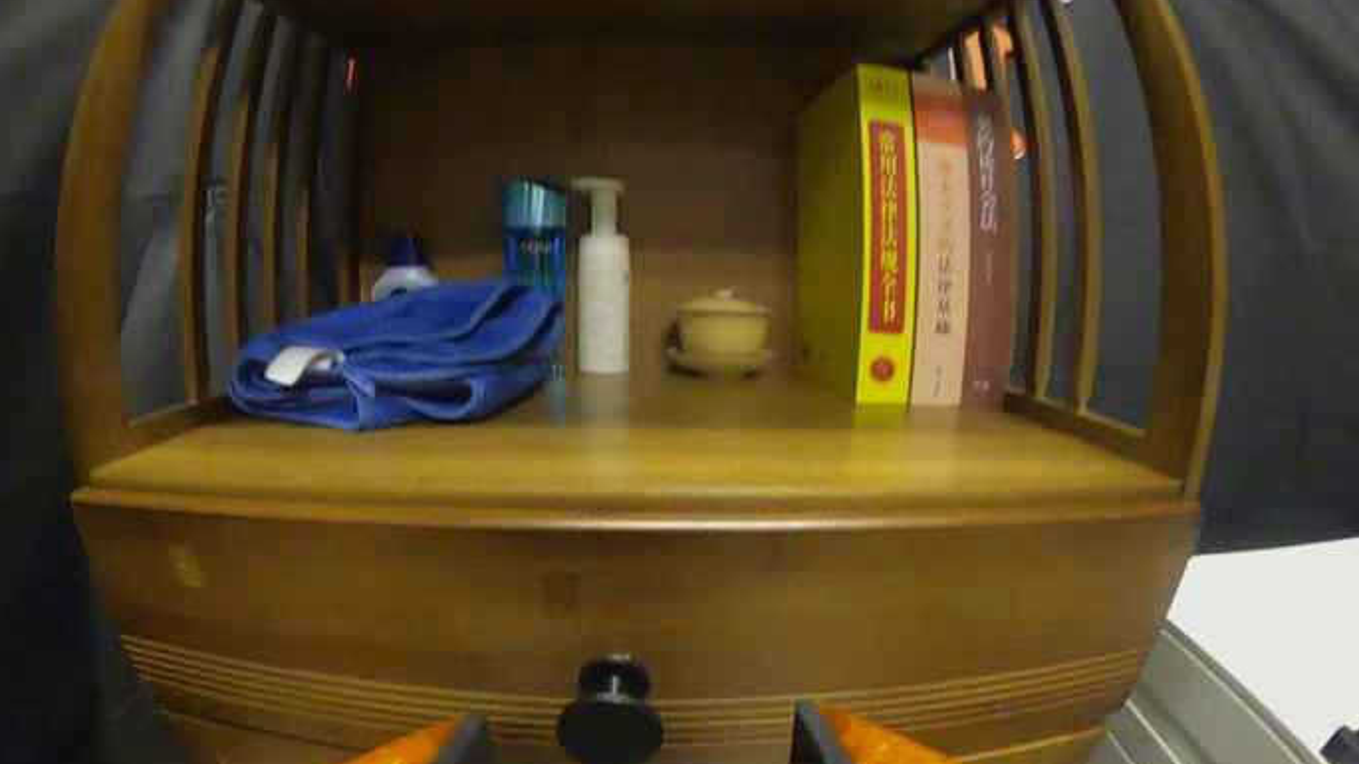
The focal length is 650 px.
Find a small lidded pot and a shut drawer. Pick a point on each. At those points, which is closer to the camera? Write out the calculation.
Small lidded pot: at (723, 328), depth ≈ 48.5 cm
Shut drawer: at (631, 614), depth ≈ 24.8 cm
Compare the depths: 24.8 < 48.5
Answer: shut drawer
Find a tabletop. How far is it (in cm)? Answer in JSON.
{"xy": [631, 465], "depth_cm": 27.5}
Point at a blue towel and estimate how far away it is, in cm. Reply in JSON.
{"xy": [403, 356], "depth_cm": 33.8}
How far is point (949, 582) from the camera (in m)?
0.243
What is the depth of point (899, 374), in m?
0.413
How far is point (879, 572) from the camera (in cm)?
24.2
